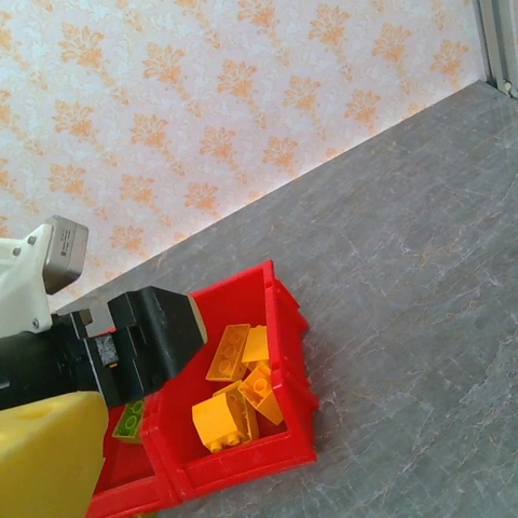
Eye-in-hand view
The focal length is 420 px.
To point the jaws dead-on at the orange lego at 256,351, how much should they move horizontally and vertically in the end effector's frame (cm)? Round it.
To center the orange lego at 256,351 on the tool axis, the gripper moves 6cm to the left and 19cm down.
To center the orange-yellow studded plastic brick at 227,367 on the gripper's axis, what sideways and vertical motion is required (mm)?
Aligning the claw with the orange-yellow studded plastic brick at 227,367 in the gripper's frame takes 93mm to the left and 214mm down.
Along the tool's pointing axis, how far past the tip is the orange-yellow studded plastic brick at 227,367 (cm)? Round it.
26cm from the fingertips.
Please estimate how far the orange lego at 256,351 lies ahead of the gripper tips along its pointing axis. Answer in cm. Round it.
About 25cm.
